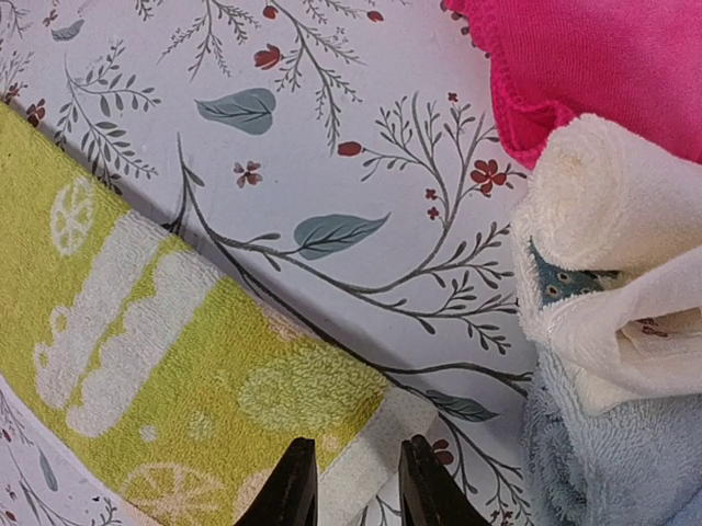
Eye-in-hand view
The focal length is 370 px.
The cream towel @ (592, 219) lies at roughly 8.0 centimetres from the camera.
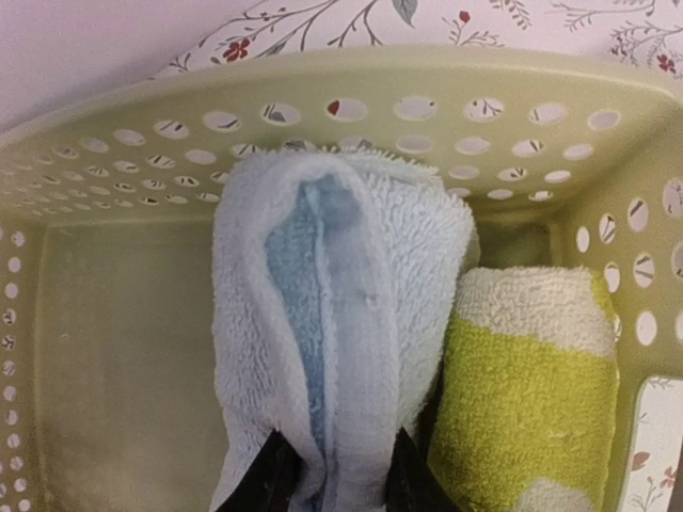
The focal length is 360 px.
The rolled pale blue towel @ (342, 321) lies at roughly 7.3 centimetres from the camera.
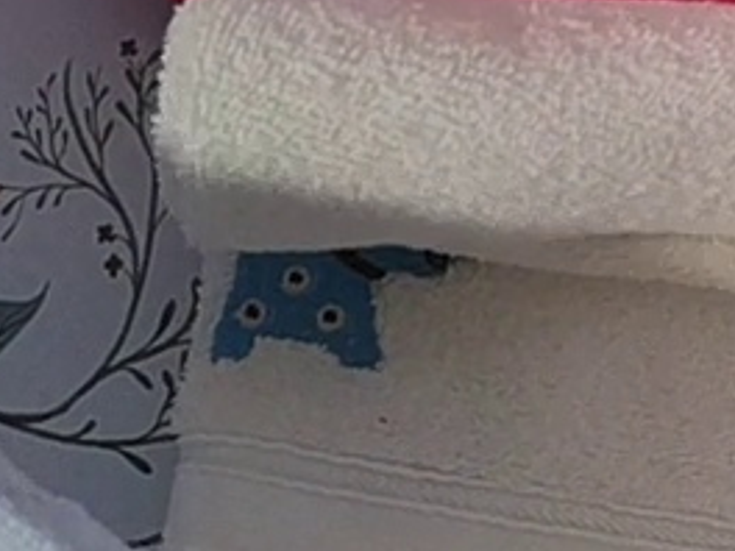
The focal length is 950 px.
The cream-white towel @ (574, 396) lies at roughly 15.3 centimetres from the camera.
